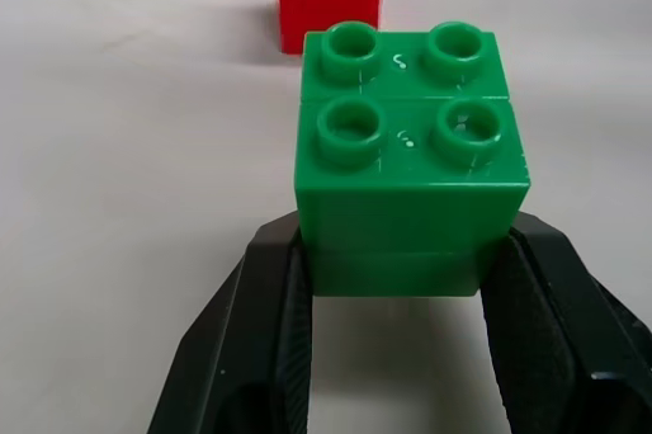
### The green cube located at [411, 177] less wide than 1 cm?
No.

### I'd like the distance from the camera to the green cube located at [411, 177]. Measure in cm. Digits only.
7.2

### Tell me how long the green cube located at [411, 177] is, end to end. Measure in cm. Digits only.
4.8

